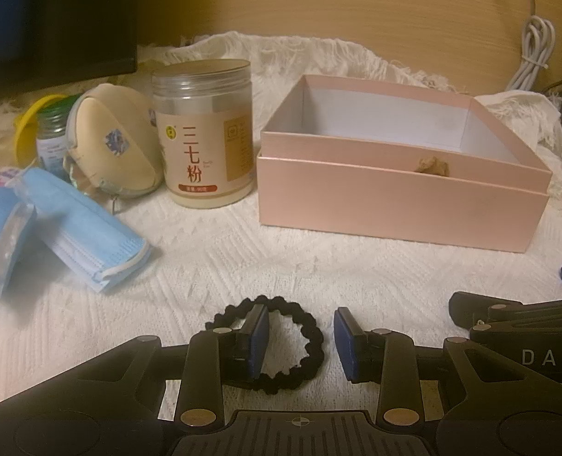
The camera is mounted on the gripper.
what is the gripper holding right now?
nothing that i can see
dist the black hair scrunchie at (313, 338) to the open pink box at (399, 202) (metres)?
0.104
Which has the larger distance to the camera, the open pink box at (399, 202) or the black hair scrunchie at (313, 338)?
open pink box
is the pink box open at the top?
yes, the pink box is open with no lid on it.
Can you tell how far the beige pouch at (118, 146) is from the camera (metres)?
0.237
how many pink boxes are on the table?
there is one pink box.
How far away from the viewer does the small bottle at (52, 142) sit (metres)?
0.247
